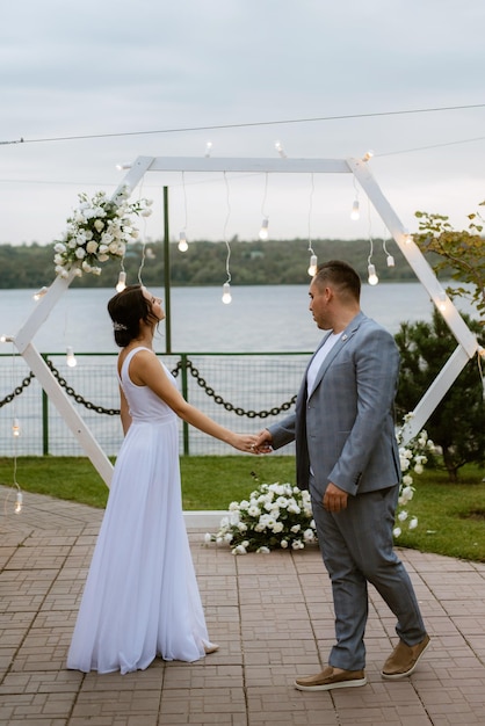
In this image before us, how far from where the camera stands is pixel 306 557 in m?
6.86

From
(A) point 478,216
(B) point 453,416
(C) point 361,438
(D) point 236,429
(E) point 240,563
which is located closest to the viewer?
(C) point 361,438

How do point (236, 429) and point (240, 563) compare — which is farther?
point (236, 429)

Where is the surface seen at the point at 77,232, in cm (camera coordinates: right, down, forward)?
(-117, -92, 703)

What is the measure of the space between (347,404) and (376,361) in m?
0.25

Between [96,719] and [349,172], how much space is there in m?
4.50

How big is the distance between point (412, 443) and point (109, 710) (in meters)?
3.72

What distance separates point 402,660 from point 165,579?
1.20m

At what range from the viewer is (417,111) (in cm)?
848

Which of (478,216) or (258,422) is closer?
(478,216)

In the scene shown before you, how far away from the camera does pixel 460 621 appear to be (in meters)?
5.50

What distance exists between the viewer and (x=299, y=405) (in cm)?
465

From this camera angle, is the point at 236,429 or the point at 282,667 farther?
the point at 236,429

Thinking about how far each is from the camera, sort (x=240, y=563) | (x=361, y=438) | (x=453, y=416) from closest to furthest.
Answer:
1. (x=361, y=438)
2. (x=240, y=563)
3. (x=453, y=416)

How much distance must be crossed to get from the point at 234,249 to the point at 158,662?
18853 millimetres

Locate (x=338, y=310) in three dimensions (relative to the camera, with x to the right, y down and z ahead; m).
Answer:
(0.44, -0.24, 4.52)

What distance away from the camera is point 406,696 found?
14.5 ft

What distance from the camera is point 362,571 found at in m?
4.45

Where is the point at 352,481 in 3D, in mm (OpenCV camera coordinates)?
(468, 507, 4234)

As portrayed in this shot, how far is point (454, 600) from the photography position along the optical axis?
5891mm

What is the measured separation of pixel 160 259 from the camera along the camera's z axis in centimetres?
2222

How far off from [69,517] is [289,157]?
347cm

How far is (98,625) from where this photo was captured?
4812 millimetres
